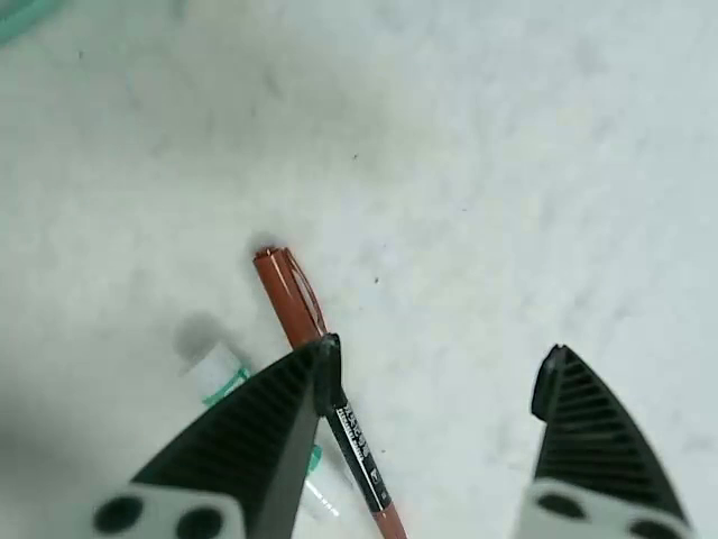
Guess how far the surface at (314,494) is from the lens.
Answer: 22.1 cm.
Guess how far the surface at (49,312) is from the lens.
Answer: 19.4 cm.
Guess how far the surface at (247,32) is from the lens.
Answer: 18.6 cm.
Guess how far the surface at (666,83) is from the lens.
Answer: 20.7 cm.
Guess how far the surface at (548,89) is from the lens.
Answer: 20.3 cm.
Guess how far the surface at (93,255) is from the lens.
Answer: 19.4 cm.
